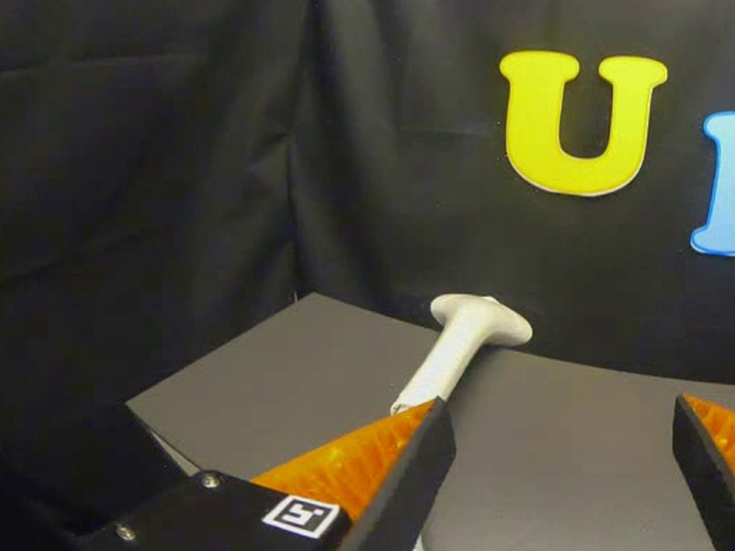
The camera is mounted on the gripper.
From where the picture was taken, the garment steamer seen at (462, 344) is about 41 cm away.
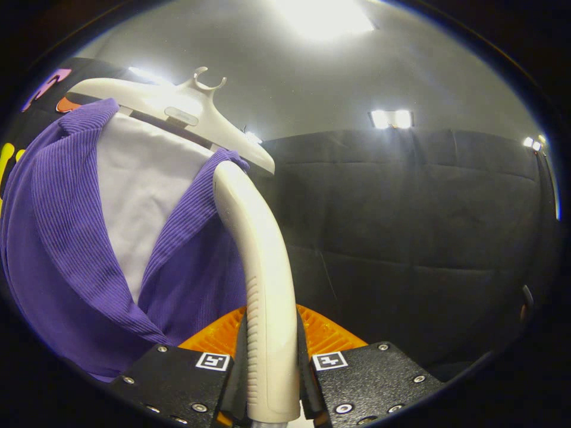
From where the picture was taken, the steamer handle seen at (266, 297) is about 10 cm away.
